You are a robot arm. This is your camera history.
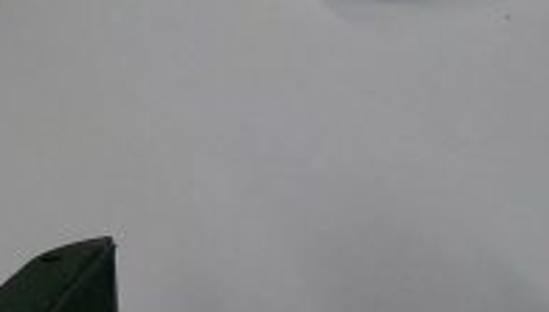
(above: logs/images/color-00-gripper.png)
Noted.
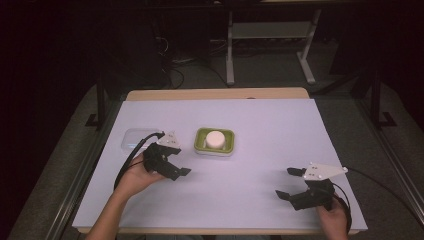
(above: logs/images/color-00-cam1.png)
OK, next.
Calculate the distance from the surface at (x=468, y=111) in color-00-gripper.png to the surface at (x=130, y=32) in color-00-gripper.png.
5.3 inches
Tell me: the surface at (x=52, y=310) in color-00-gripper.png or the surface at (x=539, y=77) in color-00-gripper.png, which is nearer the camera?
the surface at (x=52, y=310) in color-00-gripper.png
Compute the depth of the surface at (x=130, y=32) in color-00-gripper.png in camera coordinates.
9.9 inches
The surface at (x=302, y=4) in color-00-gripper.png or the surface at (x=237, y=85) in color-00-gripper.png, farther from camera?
the surface at (x=302, y=4) in color-00-gripper.png
